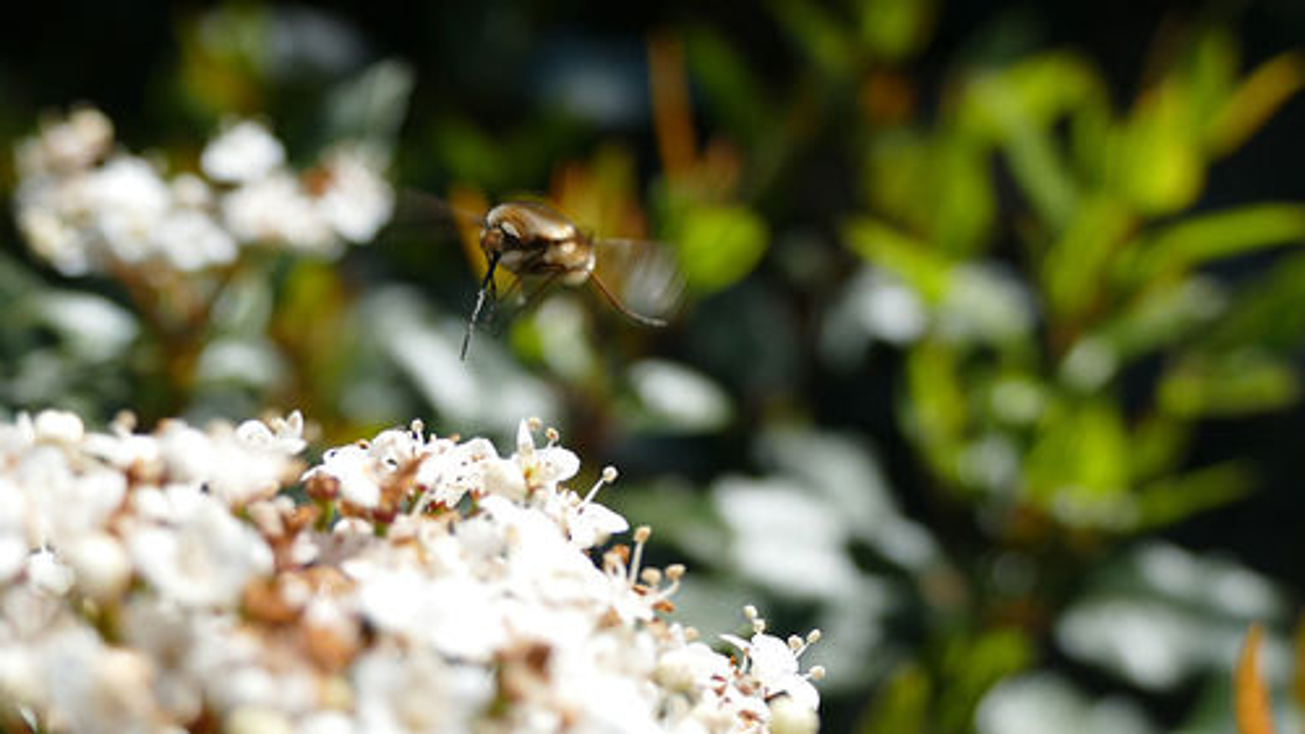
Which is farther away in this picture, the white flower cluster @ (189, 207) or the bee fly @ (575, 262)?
white flower cluster
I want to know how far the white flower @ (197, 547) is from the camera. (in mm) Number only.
113
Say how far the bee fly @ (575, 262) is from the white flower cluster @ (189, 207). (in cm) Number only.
6
